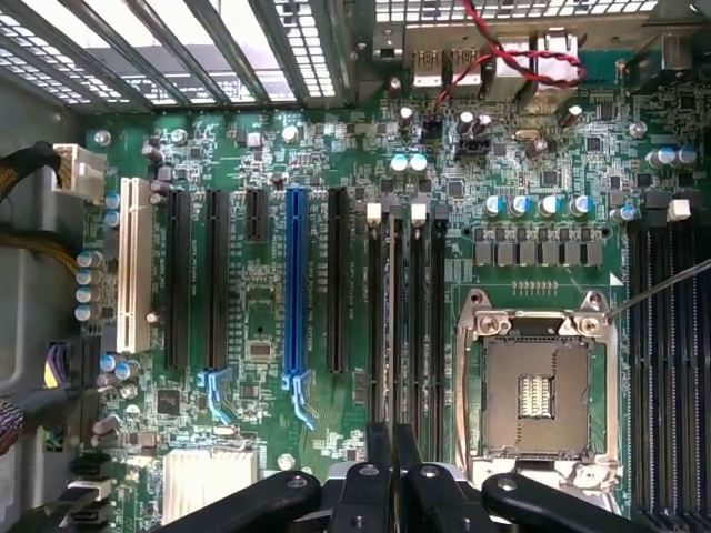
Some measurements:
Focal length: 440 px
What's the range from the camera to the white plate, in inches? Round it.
white plate not found
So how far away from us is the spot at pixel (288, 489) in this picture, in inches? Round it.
3
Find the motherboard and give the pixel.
(333, 144)
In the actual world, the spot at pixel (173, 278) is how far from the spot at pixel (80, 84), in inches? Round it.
4
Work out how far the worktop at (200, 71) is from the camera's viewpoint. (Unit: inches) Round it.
not in view
